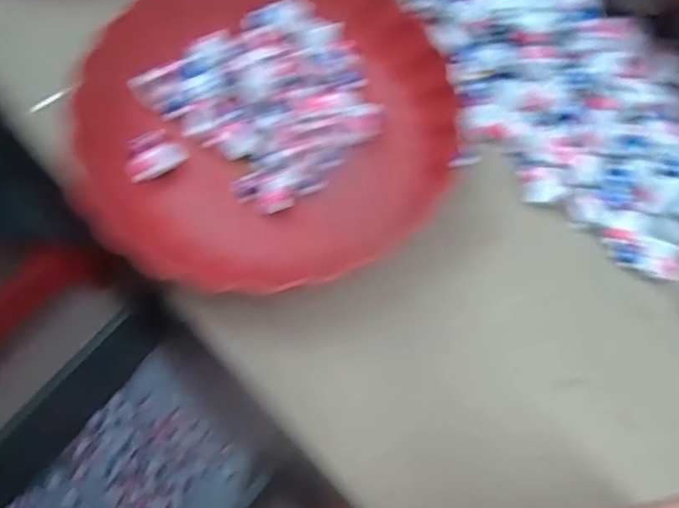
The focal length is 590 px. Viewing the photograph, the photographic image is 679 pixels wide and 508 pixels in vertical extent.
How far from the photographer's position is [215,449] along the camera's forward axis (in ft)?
3.265

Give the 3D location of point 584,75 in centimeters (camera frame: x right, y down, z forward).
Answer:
(15.8, -11.3, 38.8)

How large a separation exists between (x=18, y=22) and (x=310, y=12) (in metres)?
0.233

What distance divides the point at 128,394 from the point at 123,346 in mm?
84

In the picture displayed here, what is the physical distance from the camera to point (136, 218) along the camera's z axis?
1.201 ft

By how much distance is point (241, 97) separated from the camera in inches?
16.76

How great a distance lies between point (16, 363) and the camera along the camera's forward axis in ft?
3.471

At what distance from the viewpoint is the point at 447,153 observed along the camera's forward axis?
0.419 meters

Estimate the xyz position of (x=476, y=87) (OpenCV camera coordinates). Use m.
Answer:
(0.097, -0.114, 0.425)

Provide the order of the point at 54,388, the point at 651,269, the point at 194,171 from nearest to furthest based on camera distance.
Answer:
1. the point at 651,269
2. the point at 194,171
3. the point at 54,388

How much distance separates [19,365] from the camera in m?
1.061

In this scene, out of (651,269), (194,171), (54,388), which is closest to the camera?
(651,269)

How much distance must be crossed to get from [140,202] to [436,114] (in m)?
0.208

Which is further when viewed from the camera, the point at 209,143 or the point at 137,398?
the point at 137,398

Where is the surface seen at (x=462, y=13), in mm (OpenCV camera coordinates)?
(85, -162, 423)

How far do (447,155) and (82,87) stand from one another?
23.9 centimetres

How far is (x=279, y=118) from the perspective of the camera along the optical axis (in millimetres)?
418

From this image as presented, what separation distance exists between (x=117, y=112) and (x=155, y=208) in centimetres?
8.7

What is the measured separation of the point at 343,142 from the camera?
413mm

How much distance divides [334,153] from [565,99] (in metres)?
0.156

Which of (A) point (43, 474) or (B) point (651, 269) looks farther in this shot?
(A) point (43, 474)

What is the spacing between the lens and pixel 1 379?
3.455 ft

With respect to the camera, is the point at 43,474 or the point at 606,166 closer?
the point at 606,166
